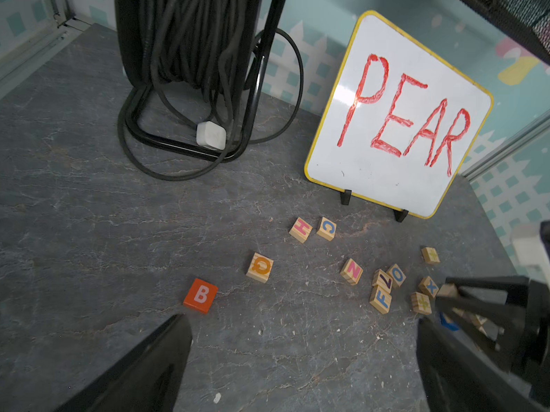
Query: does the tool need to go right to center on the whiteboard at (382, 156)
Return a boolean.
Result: True
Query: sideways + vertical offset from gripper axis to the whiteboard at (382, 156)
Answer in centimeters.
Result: The in-plane displacement from the gripper axis to the whiteboard at (382, 156) amounts to 16.5cm to the right and 5.5cm down.
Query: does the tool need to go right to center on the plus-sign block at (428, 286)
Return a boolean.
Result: True
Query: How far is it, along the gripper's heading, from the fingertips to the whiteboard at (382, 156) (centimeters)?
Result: Something like 39.0cm.
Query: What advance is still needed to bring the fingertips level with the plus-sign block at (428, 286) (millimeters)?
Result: Estimated 265mm.
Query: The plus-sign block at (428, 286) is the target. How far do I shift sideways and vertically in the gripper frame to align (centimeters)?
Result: The gripper should go 24.6cm to the right and 25.8cm down.
